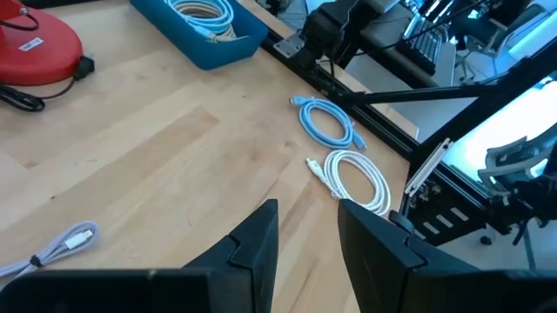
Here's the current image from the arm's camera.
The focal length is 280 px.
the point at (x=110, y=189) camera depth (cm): 35.4
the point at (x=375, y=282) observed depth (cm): 7.4
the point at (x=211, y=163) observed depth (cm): 44.2
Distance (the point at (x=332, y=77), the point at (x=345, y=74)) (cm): 10.9
